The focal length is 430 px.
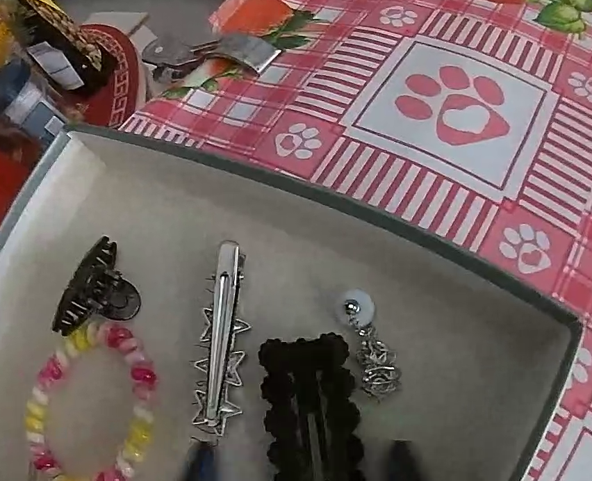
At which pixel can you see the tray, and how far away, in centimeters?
(565, 359), 8.7 centimeters

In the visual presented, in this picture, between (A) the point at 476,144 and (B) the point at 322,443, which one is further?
(A) the point at 476,144

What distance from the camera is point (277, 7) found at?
0.221 metres

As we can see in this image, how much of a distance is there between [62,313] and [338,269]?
0.106m

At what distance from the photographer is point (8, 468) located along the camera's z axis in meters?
0.144

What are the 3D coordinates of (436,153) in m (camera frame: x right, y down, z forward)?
(0.053, -0.035, 0.157)

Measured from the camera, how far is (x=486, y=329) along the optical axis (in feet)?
0.381

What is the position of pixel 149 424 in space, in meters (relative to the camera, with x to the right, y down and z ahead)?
(-0.052, 0.062, 0.132)

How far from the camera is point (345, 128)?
172mm

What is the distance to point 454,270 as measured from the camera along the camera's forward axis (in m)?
0.110

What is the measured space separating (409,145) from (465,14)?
95 millimetres

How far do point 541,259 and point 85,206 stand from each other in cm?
19.3

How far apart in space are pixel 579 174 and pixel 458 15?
0.340 ft

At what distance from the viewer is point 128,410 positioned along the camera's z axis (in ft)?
0.454

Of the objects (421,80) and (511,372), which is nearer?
(511,372)

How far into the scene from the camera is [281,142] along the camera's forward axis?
0.583 feet

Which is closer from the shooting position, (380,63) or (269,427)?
(269,427)

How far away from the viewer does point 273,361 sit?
125 millimetres
